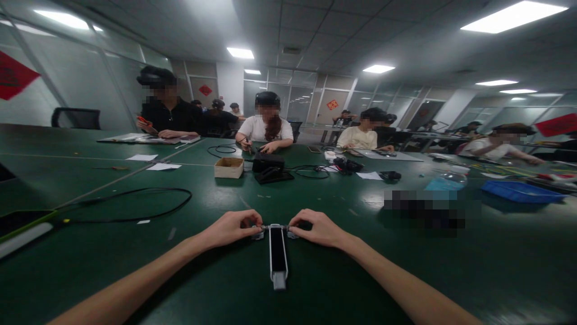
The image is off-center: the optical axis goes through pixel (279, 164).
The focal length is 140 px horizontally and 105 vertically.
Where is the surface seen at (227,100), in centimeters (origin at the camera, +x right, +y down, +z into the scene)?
(-131.5, -216.6, 363.0)

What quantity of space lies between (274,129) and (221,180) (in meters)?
0.725

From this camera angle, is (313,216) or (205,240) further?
(313,216)

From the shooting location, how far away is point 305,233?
0.302m

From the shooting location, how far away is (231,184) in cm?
53.0

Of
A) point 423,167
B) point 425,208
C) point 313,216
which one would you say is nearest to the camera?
point 313,216

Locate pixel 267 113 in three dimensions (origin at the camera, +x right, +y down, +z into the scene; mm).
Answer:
(-88, -501, 1049)

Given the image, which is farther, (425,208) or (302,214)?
(425,208)

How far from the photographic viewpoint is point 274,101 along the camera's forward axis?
1.010 metres

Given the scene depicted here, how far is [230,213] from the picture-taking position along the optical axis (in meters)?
0.297

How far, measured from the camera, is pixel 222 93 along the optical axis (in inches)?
139.25

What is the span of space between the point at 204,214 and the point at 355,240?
1.177 feet

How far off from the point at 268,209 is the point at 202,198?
20.4 centimetres

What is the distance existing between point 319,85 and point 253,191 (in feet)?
16.486

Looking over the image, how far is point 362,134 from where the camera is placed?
135.3cm

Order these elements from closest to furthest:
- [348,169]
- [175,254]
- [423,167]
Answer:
[175,254] < [348,169] < [423,167]

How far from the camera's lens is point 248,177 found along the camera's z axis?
58.9 cm

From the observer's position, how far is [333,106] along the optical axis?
4521 mm

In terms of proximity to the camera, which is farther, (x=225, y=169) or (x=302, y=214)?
(x=225, y=169)

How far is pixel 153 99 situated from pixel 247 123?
2.342 feet

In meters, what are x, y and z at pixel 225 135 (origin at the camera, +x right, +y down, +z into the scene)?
(-0.844, -0.616, 2.235)

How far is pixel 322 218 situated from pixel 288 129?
3.132 feet

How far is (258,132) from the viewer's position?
3.663 ft
